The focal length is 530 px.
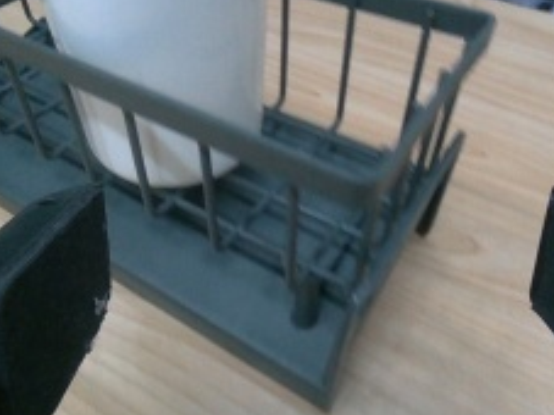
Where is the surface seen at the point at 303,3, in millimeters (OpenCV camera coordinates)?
(20, -156, 400)

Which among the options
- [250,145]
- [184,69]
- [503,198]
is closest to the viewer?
[250,145]

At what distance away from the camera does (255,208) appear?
20.5 centimetres

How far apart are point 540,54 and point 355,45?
0.398 feet

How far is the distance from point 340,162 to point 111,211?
9.4 centimetres

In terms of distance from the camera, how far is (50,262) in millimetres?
72

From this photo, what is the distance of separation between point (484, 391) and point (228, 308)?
93mm

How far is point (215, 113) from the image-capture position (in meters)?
0.17

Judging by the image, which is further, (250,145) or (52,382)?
(250,145)

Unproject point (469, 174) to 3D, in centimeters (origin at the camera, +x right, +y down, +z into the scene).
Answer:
(9.5, -1.7, 26.4)

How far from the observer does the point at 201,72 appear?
15.3 cm

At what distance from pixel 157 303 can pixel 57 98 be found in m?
0.12

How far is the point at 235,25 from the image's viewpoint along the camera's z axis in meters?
0.15

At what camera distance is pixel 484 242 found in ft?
0.77

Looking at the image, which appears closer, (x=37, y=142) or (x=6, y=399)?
(x=6, y=399)

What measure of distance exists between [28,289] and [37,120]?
20.3 cm

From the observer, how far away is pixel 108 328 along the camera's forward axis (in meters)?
0.20

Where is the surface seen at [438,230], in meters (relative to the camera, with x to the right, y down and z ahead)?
(0.071, 0.010, 0.237)

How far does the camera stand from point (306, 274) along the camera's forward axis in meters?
0.16

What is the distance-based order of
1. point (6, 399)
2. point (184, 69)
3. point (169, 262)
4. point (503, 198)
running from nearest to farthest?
point (6, 399) < point (184, 69) < point (169, 262) < point (503, 198)

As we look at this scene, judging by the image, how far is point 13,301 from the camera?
2.52 inches

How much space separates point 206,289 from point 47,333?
0.396 ft
